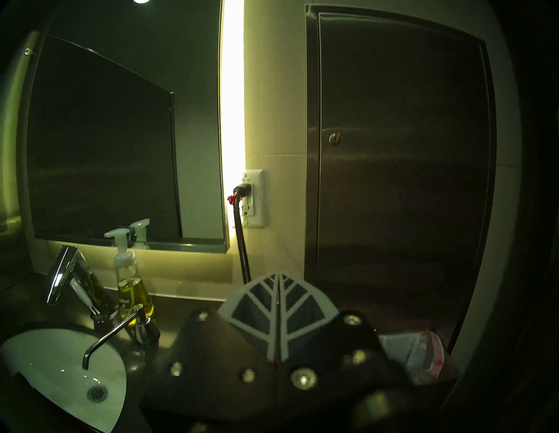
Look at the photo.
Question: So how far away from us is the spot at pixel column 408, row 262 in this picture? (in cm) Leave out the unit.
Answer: 44.7

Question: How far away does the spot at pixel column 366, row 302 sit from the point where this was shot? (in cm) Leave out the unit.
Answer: 48.5

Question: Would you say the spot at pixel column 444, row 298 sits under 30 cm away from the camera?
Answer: nope

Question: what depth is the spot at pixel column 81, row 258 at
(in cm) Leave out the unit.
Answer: 36.2

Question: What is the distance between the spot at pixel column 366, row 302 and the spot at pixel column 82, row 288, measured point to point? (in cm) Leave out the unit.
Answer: 62.6

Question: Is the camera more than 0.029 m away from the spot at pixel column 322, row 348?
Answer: yep

